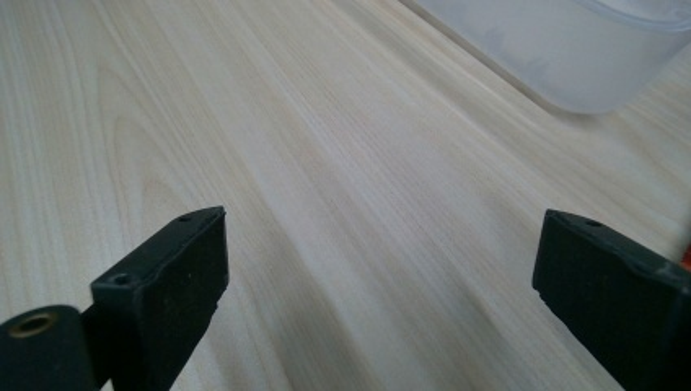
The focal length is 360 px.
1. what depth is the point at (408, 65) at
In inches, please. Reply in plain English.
From the lens, the point at (408, 65) is about 7.0 in away.
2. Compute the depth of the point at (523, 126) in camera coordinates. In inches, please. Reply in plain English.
In camera coordinates, the point at (523, 126) has a depth of 6.2 in.
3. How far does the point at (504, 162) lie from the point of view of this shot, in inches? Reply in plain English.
The range from the camera to the point at (504, 162) is 5.8 in.
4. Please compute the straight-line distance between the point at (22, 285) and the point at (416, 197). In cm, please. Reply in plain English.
distance from the point at (22, 285) to the point at (416, 197) is roughly 14.9 cm
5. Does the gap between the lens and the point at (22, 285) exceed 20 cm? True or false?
false
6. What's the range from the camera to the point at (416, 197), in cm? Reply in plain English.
The depth of the point at (416, 197) is 14.0 cm.
